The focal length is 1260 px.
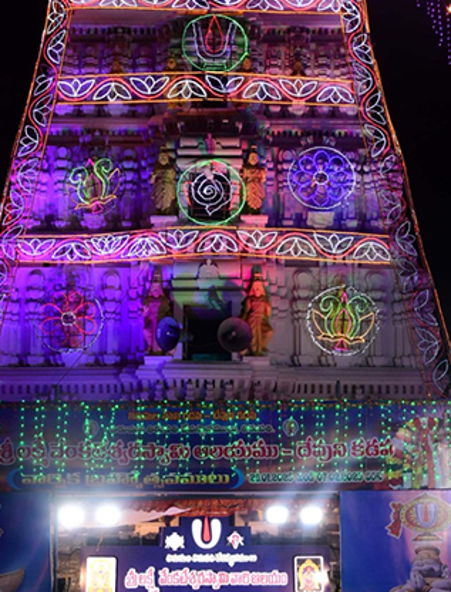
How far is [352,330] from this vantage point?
2110 centimetres

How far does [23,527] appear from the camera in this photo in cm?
1587

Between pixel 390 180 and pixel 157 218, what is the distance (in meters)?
3.99

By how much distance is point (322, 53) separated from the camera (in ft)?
74.2

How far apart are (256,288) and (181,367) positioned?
1.92m

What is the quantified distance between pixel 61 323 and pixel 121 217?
2174 millimetres

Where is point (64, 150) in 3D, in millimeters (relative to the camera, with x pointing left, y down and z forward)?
(2734, -2474, 21548)

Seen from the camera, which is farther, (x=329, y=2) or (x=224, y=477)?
(x=329, y=2)

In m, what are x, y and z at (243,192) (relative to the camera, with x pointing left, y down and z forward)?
(-0.31, -1.74, 21.41)

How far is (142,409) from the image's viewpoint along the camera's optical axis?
16274 millimetres

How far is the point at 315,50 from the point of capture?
22628mm

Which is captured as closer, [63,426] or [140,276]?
[63,426]

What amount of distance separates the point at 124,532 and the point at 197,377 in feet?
10.6

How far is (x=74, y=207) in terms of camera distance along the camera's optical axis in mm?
21345

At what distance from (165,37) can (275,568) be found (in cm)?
1056

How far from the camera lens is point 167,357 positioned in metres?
20.1

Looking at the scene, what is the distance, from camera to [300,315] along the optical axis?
69.7 ft

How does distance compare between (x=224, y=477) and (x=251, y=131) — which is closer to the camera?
(x=224, y=477)

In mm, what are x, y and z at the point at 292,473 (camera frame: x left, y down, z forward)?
(-863, 2285, 16203)

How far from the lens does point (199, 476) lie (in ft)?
53.2

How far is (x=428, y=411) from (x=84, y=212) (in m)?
7.64
